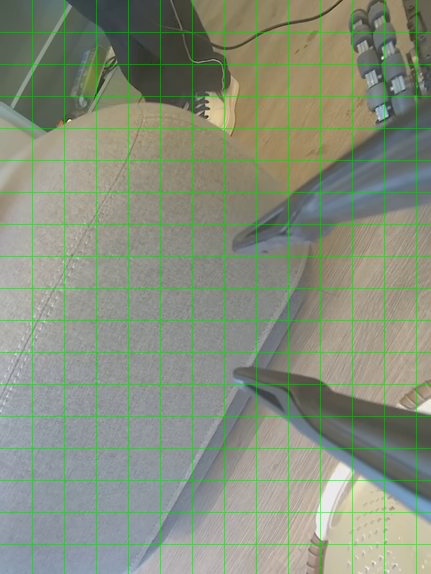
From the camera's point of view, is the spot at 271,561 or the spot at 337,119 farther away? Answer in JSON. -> {"result": "spot at 337,119"}
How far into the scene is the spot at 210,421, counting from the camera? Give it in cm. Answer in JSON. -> {"result_cm": 32.8}
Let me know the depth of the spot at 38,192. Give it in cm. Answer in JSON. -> {"result_cm": 25.9}
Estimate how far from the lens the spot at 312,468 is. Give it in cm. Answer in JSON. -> {"result_cm": 35.8}
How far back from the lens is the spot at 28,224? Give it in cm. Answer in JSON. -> {"result_cm": 24.9}
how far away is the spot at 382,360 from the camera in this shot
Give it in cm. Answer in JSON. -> {"result_cm": 36.0}
